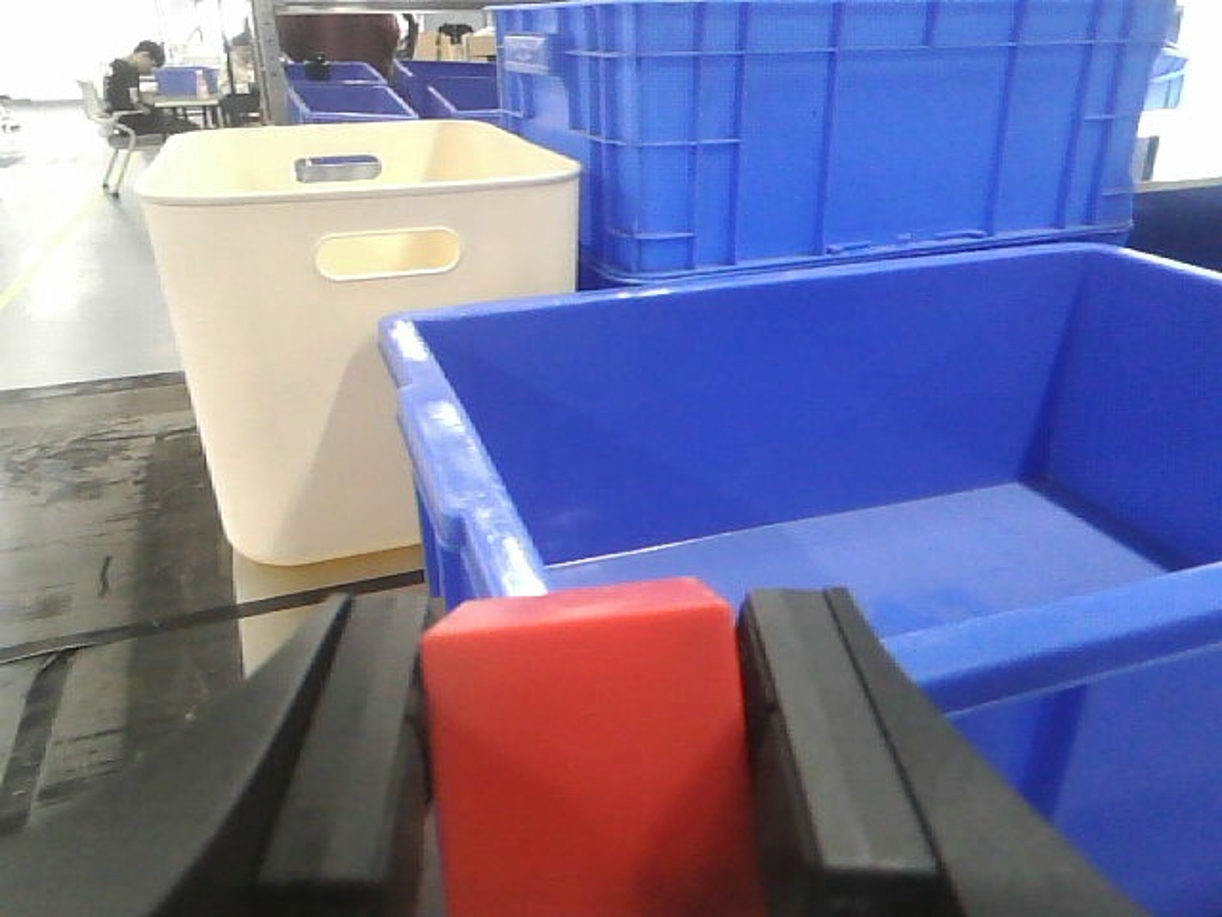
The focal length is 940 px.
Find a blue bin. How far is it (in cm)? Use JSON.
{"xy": [808, 132], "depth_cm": 58.3}
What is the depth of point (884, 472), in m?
0.624
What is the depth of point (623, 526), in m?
0.576
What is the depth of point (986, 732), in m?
0.250
